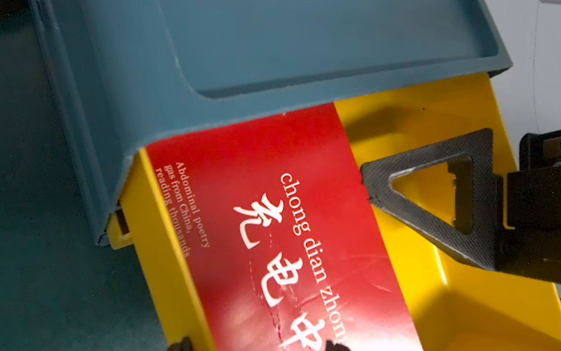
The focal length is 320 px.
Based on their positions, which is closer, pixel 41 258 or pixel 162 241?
pixel 162 241

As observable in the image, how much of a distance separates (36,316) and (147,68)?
225 mm

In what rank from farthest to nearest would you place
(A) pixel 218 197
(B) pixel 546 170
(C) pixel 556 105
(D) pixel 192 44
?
(C) pixel 556 105, (B) pixel 546 170, (A) pixel 218 197, (D) pixel 192 44

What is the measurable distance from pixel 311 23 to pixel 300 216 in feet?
0.204

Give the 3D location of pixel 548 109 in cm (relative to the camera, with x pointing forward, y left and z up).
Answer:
(61.4, -48.0, 11.1)

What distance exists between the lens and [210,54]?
0.085m

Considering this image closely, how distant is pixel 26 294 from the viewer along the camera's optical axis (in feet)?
0.691

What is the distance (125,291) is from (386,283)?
0.203 m

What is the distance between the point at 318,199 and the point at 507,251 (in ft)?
0.334

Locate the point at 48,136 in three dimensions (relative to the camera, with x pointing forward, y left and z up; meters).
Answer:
(0.240, 0.181, 0.028)

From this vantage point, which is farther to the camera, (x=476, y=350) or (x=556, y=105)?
(x=556, y=105)

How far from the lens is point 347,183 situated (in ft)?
0.438

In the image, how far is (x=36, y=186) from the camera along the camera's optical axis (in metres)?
0.229

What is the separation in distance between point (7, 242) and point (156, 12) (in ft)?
0.733

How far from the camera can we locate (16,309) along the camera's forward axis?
0.206 metres

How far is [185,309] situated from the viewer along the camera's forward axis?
0.094 m

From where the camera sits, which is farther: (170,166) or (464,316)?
(464,316)

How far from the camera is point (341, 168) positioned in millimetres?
134

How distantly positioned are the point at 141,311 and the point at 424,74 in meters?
0.243

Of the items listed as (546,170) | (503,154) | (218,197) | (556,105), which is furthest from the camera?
(556,105)

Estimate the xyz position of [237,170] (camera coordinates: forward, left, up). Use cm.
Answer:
(11.3, 1.5, 0.2)

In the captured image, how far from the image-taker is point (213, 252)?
0.329 ft

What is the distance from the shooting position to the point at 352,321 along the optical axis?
119 mm
